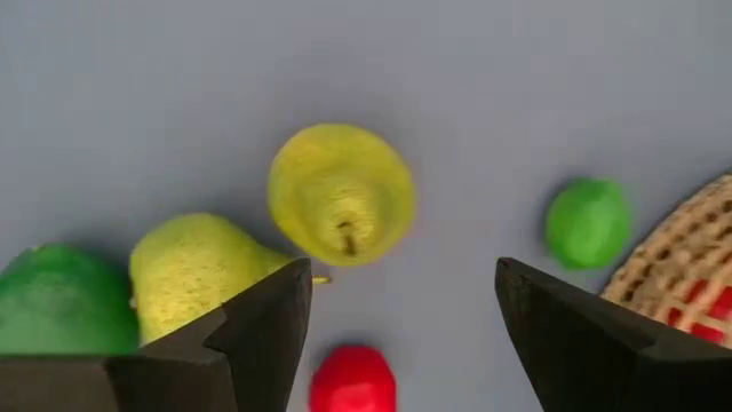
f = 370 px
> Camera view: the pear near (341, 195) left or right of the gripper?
left
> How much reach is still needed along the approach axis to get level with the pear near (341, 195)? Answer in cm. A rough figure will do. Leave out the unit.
5
